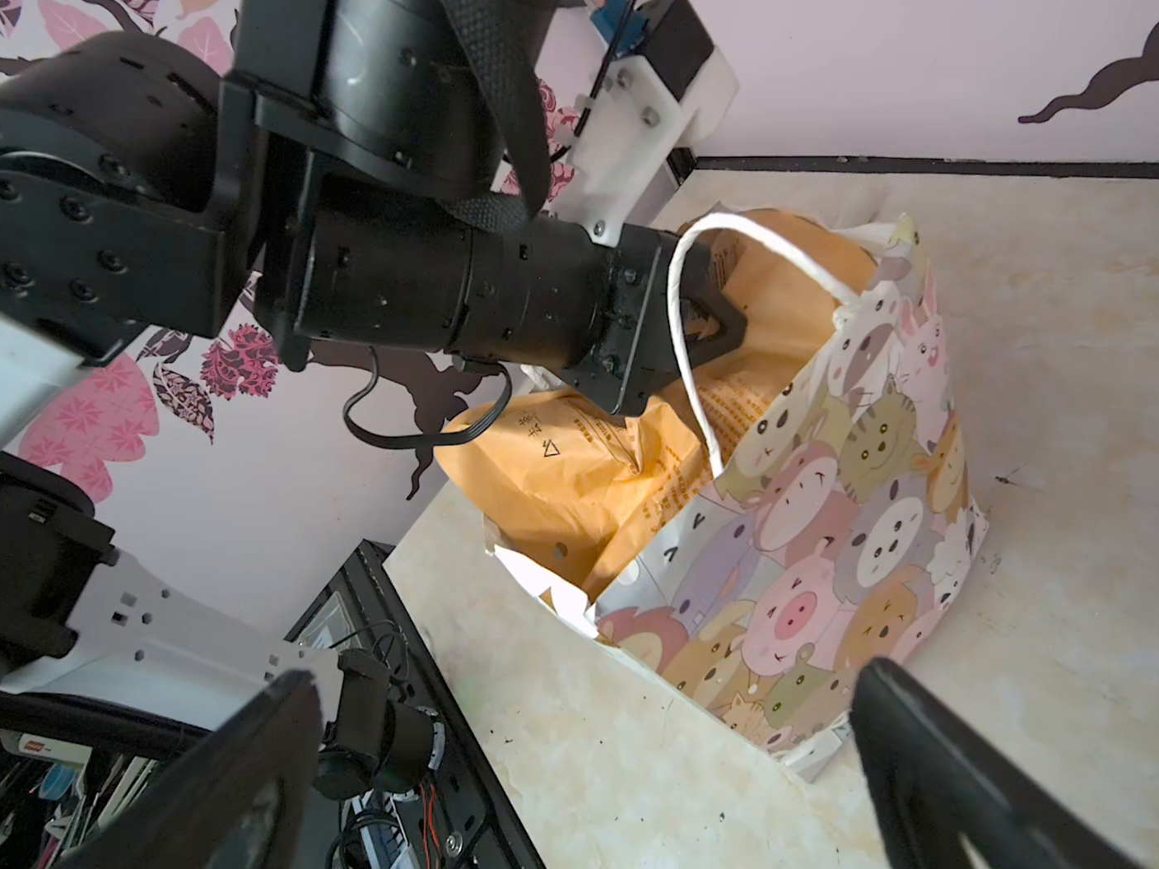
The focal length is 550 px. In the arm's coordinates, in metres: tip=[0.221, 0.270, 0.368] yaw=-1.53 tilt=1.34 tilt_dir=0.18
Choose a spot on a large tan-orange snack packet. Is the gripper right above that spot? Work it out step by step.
Large tan-orange snack packet: at (569, 480)
Where the gripper would land: below the picture
Offset right in the picture ≈ -0.061 m
Offset up in the picture ≈ 0.128 m
Picture right, in the arm's axes = (cos(yaw), sin(yaw)) = (cos(-1.53), sin(-1.53)) = (0.041, -0.999)
Picture up, in the arm's axes = (-sin(yaw), cos(yaw)) = (0.999, 0.041)
Move = offset right · picture right + offset up · picture up = -0.061 · (0.041, -0.999) + 0.128 · (0.999, 0.041) = (0.125, 0.066) m
Goal = tip + move = (0.221, 0.270) + (0.125, 0.066) = (0.346, 0.336) m
Distance to move = √(0.125² + 0.066²) = 0.141 m
Lined up (within 0.02 m)? 0.141 ≥ 0.02, so no
